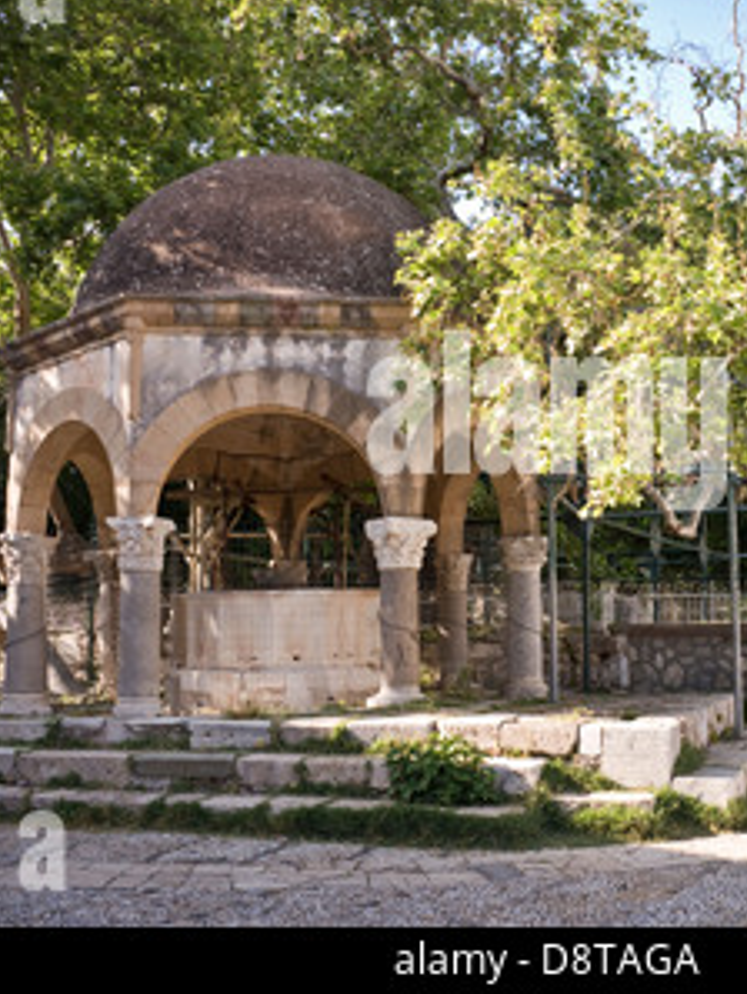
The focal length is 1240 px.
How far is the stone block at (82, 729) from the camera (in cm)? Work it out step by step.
Edges: (54, 729), (111, 729)
Physical span ≈ 46.2 cm
Span in the image = 111 - 54 = 57 px
Depth = focal length * physical span / span in the image = 1240 * 46.2 / 57 = 1005.1 cm
